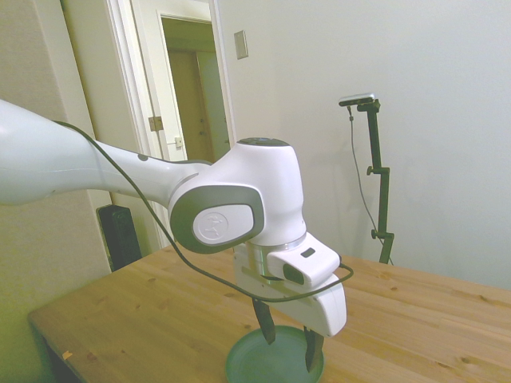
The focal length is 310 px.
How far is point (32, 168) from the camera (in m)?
0.30
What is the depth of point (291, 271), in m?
0.39
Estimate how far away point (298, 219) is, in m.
0.41
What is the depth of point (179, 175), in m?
0.43
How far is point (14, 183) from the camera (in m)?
0.30
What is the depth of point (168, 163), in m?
0.46
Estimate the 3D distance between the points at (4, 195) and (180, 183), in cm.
17.3
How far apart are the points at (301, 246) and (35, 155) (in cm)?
31.3
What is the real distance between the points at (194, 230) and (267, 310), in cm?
23.5
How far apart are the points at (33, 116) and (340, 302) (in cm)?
40.2
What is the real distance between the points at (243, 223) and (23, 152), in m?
0.23
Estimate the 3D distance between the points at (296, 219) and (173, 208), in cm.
15.4
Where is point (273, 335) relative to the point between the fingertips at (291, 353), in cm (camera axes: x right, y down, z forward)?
-2.8, -1.8, 2.6
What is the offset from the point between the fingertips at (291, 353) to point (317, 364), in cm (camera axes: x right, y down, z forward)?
3.4, -0.3, -3.6
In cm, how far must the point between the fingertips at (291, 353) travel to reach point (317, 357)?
5.8
